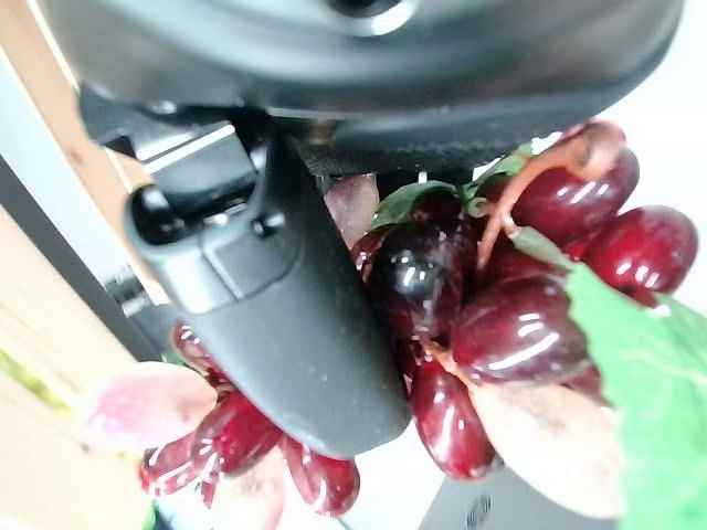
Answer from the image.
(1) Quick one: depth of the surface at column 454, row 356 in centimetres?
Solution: Approx. 7.6 centimetres
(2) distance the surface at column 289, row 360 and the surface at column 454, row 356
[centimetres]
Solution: Approx. 3.7 centimetres
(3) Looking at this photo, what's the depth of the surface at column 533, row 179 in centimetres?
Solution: Approx. 8.0 centimetres
